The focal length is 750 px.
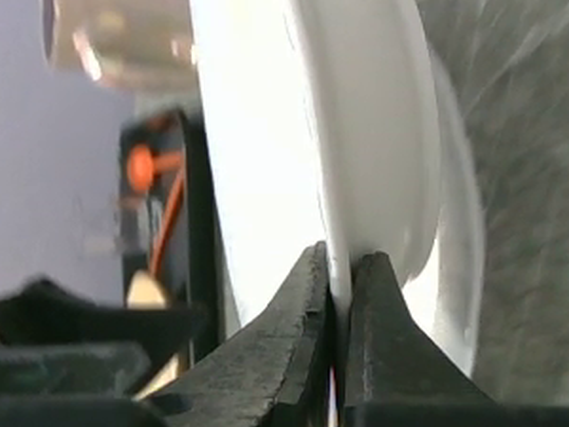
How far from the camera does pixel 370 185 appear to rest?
0.447 ft

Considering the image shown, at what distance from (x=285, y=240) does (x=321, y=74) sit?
4.54 inches

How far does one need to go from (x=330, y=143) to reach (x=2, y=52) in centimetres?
75.3

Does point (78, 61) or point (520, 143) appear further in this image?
point (78, 61)

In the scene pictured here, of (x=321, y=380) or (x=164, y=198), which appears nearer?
(x=321, y=380)

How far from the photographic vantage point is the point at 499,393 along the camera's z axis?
0.278 meters

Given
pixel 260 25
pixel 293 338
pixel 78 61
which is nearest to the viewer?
pixel 293 338

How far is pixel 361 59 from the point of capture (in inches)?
5.48

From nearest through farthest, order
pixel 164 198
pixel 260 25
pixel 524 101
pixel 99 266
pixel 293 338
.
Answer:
pixel 293 338 → pixel 260 25 → pixel 524 101 → pixel 164 198 → pixel 99 266

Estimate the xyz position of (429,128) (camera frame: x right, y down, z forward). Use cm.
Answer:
(3.0, -1.8, 15.2)

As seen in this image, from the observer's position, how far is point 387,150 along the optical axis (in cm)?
14.1

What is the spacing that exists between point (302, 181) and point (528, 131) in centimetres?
8.5

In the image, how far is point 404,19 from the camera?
154 millimetres

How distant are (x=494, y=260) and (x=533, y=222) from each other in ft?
0.090

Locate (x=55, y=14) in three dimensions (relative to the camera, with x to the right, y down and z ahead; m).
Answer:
(-0.144, -0.127, 0.486)

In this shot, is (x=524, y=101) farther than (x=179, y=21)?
No

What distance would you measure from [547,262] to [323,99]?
0.156 meters

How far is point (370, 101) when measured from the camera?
13.9 cm

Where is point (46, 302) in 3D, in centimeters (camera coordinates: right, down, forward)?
(-14.4, 5.4, 47.9)

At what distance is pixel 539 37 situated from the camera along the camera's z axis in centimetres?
24.6

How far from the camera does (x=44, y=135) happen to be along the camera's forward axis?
2.678 ft

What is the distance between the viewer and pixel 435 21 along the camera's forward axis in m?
0.303

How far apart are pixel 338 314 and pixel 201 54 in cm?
16.2
